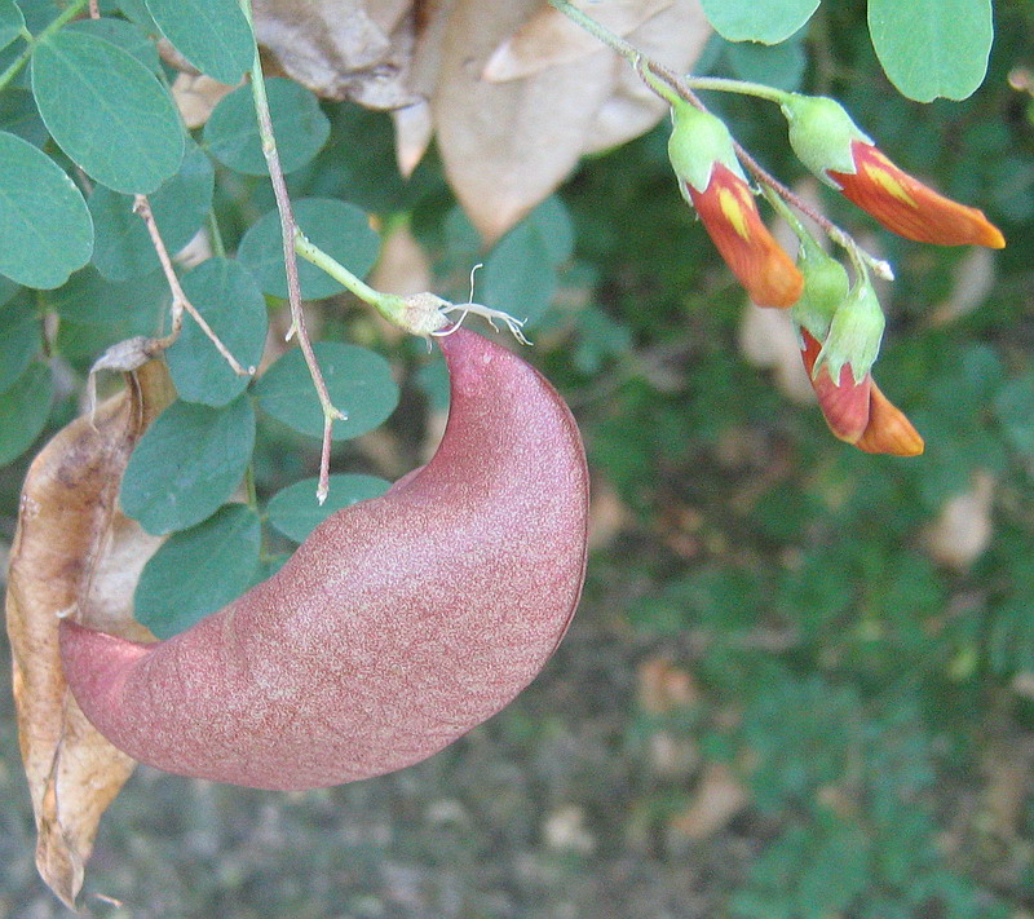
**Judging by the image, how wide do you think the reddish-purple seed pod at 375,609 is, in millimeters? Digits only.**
21

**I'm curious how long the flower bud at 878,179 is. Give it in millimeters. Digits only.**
22

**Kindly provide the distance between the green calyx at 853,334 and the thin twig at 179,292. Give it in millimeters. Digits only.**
62

